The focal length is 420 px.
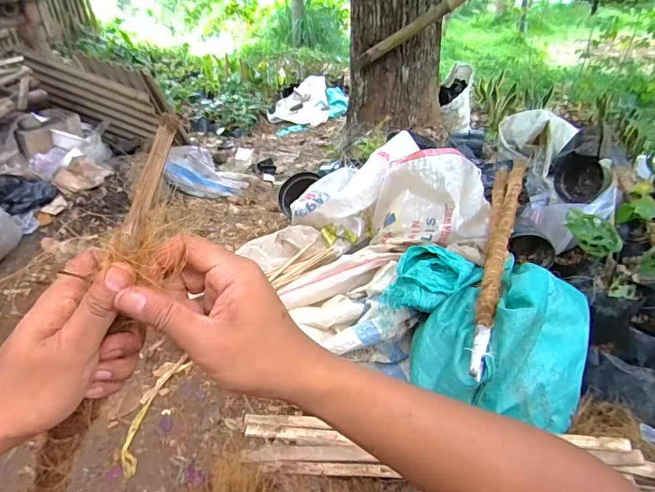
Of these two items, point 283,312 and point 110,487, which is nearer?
point 283,312

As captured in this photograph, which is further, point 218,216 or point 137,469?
point 218,216

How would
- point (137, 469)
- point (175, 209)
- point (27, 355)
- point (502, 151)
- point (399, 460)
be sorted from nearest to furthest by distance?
1. point (27, 355)
2. point (399, 460)
3. point (137, 469)
4. point (502, 151)
5. point (175, 209)

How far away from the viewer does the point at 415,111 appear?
1.948m

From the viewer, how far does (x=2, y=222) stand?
4.680ft

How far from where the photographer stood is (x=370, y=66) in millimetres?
1812

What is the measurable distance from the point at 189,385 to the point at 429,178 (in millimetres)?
744

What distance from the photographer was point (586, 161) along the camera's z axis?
3.481 ft

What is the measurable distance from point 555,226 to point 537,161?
0.210 metres

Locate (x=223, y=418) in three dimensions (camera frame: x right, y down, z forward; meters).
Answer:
(-0.225, 0.372, 0.901)

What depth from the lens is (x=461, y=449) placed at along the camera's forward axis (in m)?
0.269

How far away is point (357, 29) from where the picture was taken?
179.8 centimetres

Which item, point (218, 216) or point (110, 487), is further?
point (218, 216)

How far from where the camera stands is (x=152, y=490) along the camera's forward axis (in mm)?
784

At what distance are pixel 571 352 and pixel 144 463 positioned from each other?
0.870 m

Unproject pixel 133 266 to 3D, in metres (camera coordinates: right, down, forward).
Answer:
(-0.123, 0.013, 0.263)

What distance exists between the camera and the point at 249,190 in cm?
220.9

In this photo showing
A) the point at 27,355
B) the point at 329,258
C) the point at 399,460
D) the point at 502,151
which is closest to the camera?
the point at 27,355

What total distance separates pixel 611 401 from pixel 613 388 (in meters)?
0.046

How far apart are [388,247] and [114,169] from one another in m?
1.472

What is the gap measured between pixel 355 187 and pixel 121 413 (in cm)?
77.0

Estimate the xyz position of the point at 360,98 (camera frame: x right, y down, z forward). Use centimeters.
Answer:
(15.2, -67.7, 191.7)

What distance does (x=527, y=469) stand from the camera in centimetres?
26.3
